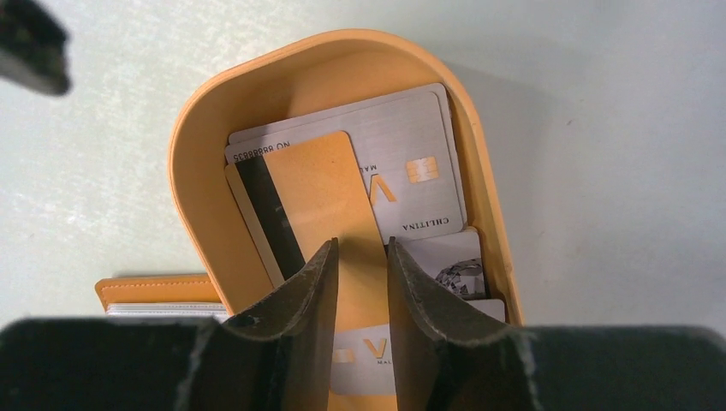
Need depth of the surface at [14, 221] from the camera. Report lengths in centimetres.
about 19.2 centimetres
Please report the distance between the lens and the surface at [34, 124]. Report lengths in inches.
about 6.7 inches
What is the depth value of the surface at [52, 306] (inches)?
about 8.2 inches
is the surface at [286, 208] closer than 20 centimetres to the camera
yes
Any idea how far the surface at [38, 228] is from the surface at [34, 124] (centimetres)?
about 5.7 centimetres
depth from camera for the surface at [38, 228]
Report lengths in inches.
about 7.5 inches
